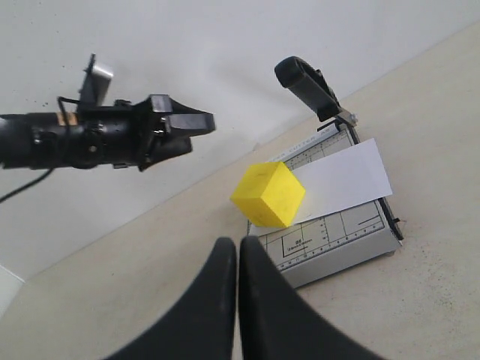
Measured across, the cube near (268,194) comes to 3.2 inches.
